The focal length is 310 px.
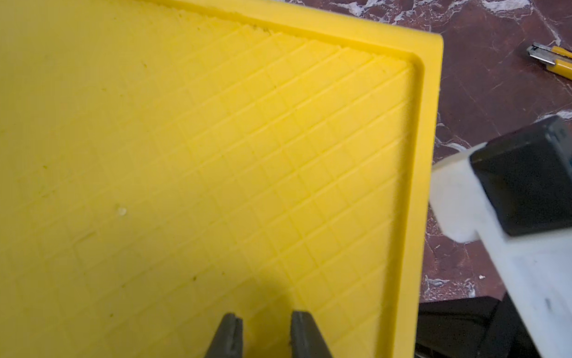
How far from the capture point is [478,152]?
11.0 cm

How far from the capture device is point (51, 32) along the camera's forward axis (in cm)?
11.9

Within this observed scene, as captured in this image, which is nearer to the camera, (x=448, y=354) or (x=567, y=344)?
(x=567, y=344)

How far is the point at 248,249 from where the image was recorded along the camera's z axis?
107 millimetres

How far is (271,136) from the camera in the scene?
115 mm

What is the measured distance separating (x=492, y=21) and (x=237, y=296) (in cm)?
45.9

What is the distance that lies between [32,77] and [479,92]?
0.42 meters

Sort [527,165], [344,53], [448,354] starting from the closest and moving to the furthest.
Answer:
1. [527,165]
2. [344,53]
3. [448,354]

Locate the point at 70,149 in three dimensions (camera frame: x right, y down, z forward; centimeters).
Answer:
(-8.2, -1.1, 11.2)

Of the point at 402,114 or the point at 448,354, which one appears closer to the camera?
the point at 402,114

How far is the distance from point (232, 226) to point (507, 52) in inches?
16.99

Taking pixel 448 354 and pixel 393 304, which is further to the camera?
pixel 448 354

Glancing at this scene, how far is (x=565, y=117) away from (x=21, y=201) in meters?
0.50

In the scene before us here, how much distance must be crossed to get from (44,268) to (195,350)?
59mm

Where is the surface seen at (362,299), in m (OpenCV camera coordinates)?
(0.024, 0.036, 0.105)

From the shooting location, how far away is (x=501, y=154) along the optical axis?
0.10 metres

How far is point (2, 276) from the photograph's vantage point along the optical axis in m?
0.10

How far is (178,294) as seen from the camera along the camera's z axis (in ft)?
0.34

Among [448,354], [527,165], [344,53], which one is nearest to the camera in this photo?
[527,165]

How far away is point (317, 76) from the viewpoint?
0.12 meters

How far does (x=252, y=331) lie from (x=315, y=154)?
0.06 meters

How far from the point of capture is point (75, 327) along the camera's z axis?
0.335 feet

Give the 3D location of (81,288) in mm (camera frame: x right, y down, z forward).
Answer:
(-70, 35, 104)
